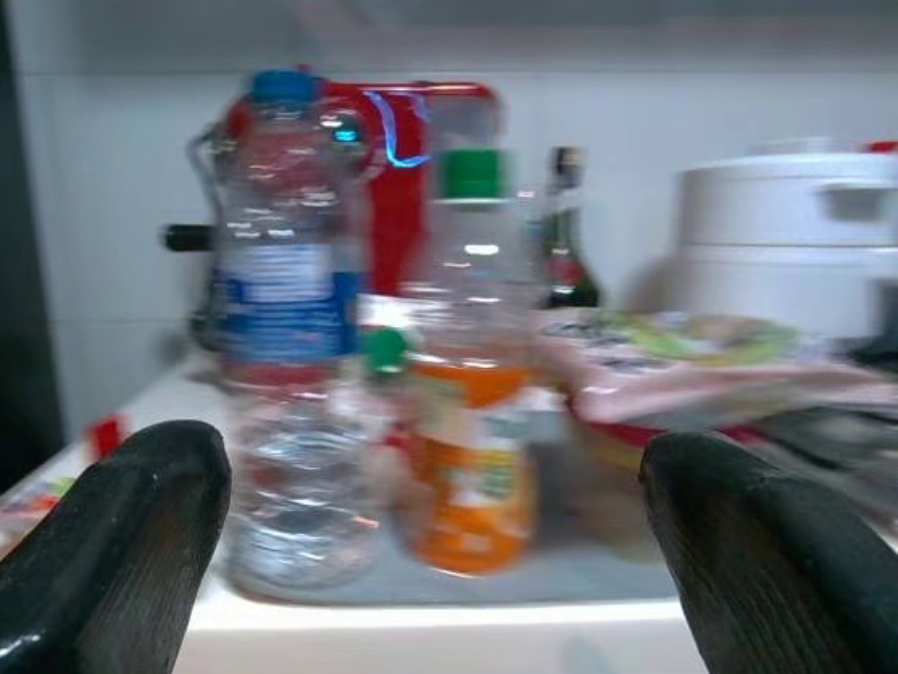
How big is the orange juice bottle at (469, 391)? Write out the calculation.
Actual size ≈ 17.7 cm
Opposite edges: (468, 150), (471, 571)
Size in pixels = √((471 − 468)² + (571 − 150)²) = 421 px
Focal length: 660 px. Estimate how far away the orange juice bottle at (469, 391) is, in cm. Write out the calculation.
Depth = focal length × actual size ÷ size in pixels = 660 × 17.7 ÷ 421 = 27.7 cm
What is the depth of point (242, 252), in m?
0.246
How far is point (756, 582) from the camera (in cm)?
7.1
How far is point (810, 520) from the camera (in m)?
0.066
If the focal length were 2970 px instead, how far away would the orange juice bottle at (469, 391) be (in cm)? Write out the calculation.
Depth = focal length × actual size ÷ size in pixels = 2970 × 17.7 ÷ 421 = 124.9 cm
